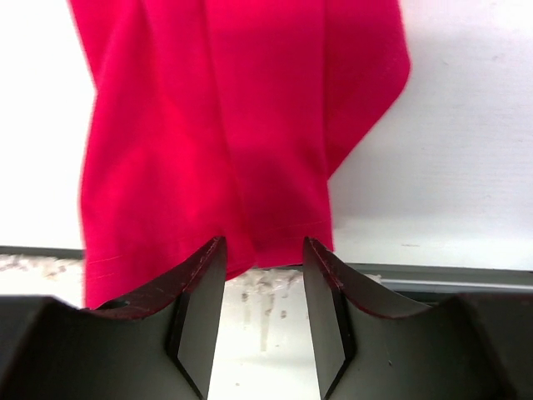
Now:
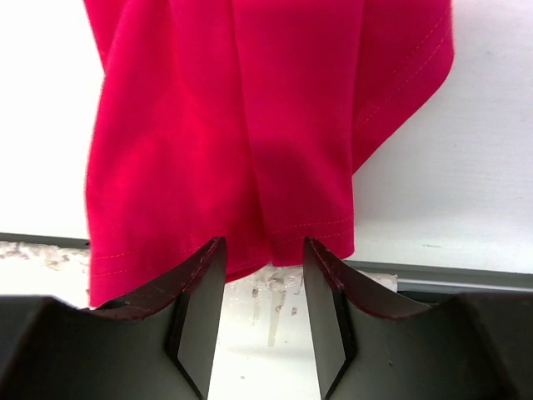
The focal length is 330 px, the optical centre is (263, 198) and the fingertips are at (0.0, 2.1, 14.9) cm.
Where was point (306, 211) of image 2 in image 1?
[284, 213]
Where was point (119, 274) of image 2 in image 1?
[113, 277]
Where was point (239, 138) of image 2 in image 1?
[220, 148]
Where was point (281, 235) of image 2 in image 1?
[263, 238]
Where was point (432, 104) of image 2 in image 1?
[398, 111]
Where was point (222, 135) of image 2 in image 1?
[204, 146]
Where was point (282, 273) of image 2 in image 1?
[270, 277]
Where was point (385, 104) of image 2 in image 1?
[351, 112]
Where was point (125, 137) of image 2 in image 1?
[115, 149]
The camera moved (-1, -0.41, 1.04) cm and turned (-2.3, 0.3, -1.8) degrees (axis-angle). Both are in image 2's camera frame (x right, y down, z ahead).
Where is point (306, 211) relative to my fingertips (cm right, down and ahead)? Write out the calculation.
Match in image 1: (284, 213)
Lens distortion: small
Corrected for the turn = (284, 213) rotated by (2.3, -0.3, 1.8) degrees = (282, 200)
Disparity in x = 282 − 306 = -24 px
Pixels from centre = 282 − 263 = 19 px
Depth = (focal length × move right − pixels from centre × move ahead) ÷ disparity = (330 × (-1) − 19 × 1.04) ÷ (-24) = (-330 − 19.76) ÷ (-24) = -349.76 ÷ (-24) = 14.6 cm
Right of the camera = (x − centre x) × depth ÷ focal length = (306 − 263) × 14.6 ÷ 330 = 1.9 cm
Down from the camera = (y − centre y) × depth ÷ focal length = (211 − 198) × 14.6 ÷ 330 = 0.6 cm
Offset = (right, down, depth) − fingertips = (1.9, 0.6, 14.6) − (0.0, 2.1, 14.9) = (1.9, -1.5, -0.3) cm
Between the fingers? maybe
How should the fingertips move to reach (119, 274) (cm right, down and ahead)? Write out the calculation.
Match in image 1: (113, 277)
Lens distortion: small
Corrected for the turn = (113, 277) rotated by (2.3, -0.3, 1.8) degrees = (110, 259)
Disparity in y = 259 − 274 = -15 px
Pixels from centre = 259 − 198 = 61 px
Depth = (focal length × move down − pixels from centre × move ahead) ÷ disparity = (330 × (-0.41) − 61 × 1.04) ÷ (-15) = (-135.3 − 63.44) ÷ (-15) = -198.74 ÷ (-15) = 13.2 cm
Right of the camera = (x − centre x) × depth ÷ focal length = (119 − 263) × 13.2 ÷ 330 = -5.8 cm
Down from the camera = (y − centre y) × depth ÷ focal length = (274 − 198) × 13.2 ÷ 330 = 3.0 cm
Offset = (right, down, depth) − fingertips = (-5.8, 3.0, 13.2) − (0.0, 2.1, 14.9) = (-5.8, 0.9, -1.7) cm
Between the fingers? no
